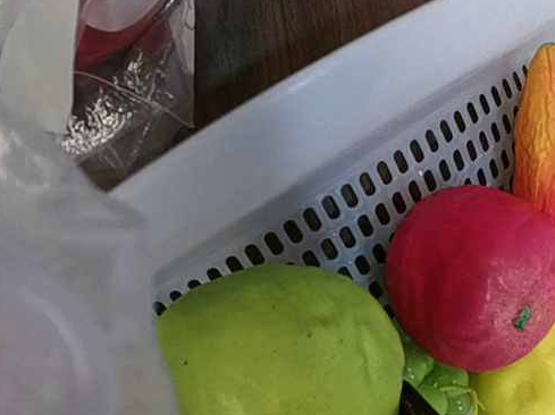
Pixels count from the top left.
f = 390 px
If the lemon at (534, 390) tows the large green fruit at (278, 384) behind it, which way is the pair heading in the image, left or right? right
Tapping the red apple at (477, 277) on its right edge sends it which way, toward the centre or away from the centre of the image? toward the centre
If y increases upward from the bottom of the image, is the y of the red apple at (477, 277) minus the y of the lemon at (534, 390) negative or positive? positive
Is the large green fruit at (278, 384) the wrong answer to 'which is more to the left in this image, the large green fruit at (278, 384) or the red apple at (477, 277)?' no
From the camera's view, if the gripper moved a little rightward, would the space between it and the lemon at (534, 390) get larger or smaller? smaller
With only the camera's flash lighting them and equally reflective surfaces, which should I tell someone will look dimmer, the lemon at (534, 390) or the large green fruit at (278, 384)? the lemon
